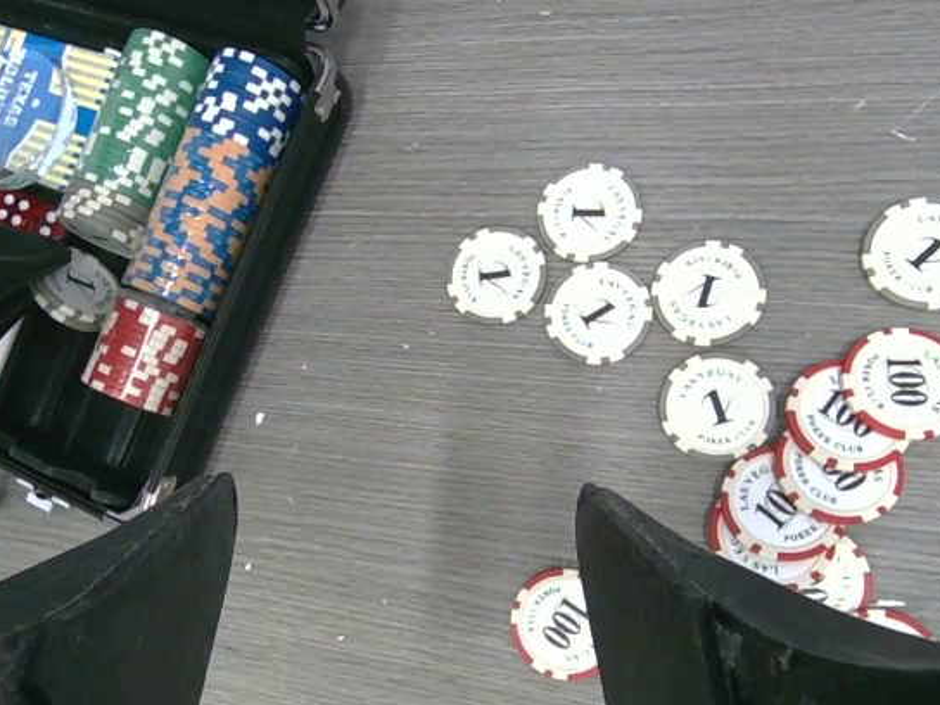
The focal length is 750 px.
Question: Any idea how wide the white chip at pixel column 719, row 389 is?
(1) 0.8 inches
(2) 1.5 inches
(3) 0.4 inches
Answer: 2

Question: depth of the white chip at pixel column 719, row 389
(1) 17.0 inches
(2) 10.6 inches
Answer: 2

